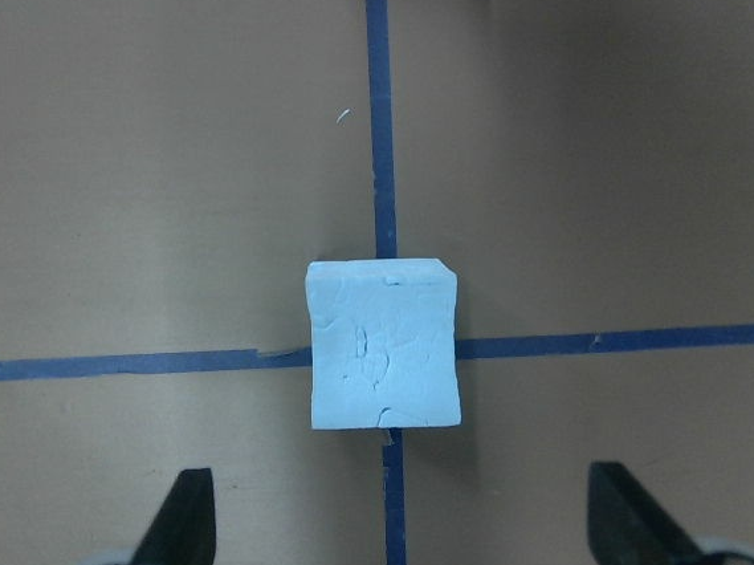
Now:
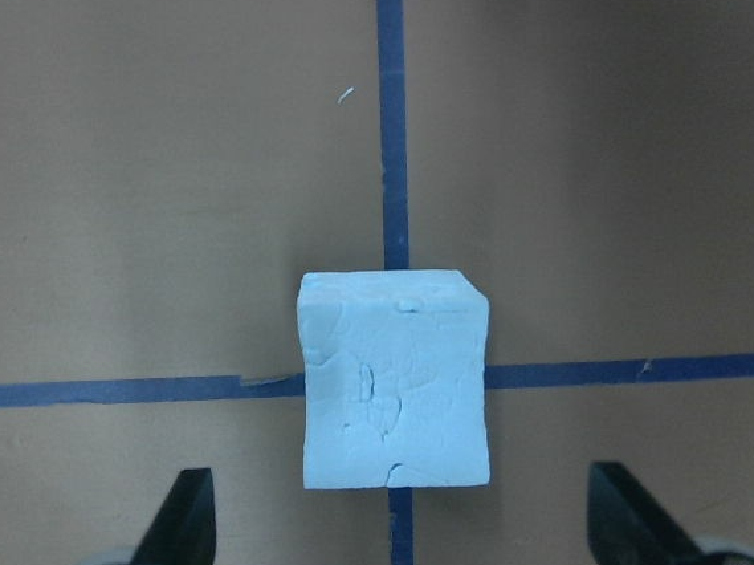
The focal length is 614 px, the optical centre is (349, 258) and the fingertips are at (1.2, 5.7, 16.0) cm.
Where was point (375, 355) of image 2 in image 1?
[367, 319]
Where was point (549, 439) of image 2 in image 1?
[517, 401]
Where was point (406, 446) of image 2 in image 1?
[393, 393]
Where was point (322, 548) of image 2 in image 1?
[326, 498]
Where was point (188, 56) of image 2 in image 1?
[215, 84]
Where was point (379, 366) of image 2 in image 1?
[371, 329]
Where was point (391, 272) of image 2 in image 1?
[382, 260]
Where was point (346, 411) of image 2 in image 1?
[345, 365]
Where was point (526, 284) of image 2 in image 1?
[495, 269]
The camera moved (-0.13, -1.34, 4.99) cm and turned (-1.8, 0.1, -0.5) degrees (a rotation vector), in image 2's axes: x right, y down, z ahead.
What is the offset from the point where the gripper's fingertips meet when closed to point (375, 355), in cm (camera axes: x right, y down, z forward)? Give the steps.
Match in image 1: (367, 319)
Lens distortion: small
With the camera's turn undone = (367, 319) rotated by (1.8, -0.1, 0.5) degrees = (365, 300)
Shift in y = 300 - 355 = -55 px
Pixels from centre = 300 - 258 = 42 px
Depth = (focal length * move down - pixels from centre * move ahead) / shift = (614 * (-1.34) - 42 * 4.99) / (-55) = (-822.76 - 209.58) / (-55) = -1032.34 / (-55) = 18.8 cm
Right of the camera = (x - centre x) * depth / focal length = (375 - 349) * 18.8 / 614 = 0.8 cm
Down from the camera = (y - centre y) * depth / focal length = (355 - 258) * 18.8 / 614 = 3.0 cm
Offset = (right, down, depth) - fingertips = (0.8, 3.0, 18.8) - (1.2, 5.7, 16.0) = (-0.4, -2.7, 2.8) cm
If I closed now, would that point be between the fingertips? no
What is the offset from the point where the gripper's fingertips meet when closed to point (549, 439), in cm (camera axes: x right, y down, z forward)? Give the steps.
Match in image 1: (517, 401)
Lens distortion: small
With the camera's turn undone = (517, 401) rotated by (1.8, -0.1, 0.5) degrees = (514, 382)
Shift in y = 382 - 439 = -57 px
Pixels from centre = 382 - 258 = 124 px
Depth = (focal length * move down - pixels from centre * move ahead) / shift = (614 * (-1.34) - 124 * 4.99) / (-57) = (-822.76 - 618.76) / (-57) = -1441.52 / (-57) = 25.3 cm
Right of the camera = (x - centre x) * depth / focal length = (549 - 349) * 25.3 / 614 = 8.2 cm
Down from the camera = (y - centre y) * depth / focal length = (439 - 258) * 25.3 / 614 = 7.5 cm
Offset = (right, down, depth) - fingertips = (8.2, 7.5, 25.3) - (1.2, 5.7, 16.0) = (7.0, 1.8, 9.3) cm
If I closed now, would that point be between the fingertips? no
